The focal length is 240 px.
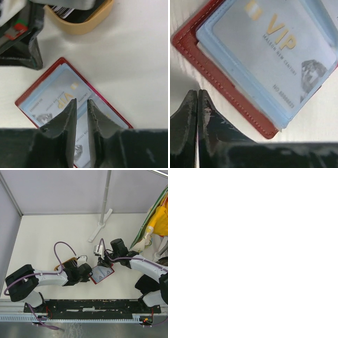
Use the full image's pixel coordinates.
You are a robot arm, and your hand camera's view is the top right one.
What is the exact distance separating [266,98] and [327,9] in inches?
2.80

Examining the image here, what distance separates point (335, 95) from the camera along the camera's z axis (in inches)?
8.24

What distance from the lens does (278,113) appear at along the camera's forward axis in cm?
17.3

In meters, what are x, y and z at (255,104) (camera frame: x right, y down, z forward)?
(0.000, 0.014, 0.167)

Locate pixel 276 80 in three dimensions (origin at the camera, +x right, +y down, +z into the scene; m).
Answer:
(0.014, -0.003, 0.164)

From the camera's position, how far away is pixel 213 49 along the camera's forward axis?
138 mm

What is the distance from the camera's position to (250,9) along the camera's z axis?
0.141 metres

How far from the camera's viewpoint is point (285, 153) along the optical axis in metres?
0.035

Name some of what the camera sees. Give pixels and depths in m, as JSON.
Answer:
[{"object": "red card holder", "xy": [222, 82], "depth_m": 0.152}]

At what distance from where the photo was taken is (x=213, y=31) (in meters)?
0.133

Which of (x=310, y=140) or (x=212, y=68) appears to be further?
(x=310, y=140)

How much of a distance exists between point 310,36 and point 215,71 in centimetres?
6.8

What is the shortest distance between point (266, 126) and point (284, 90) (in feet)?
0.099

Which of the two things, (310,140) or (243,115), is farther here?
(310,140)

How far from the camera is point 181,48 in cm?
13.3

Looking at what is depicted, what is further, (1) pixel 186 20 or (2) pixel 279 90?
(2) pixel 279 90

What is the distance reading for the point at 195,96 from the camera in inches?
5.02
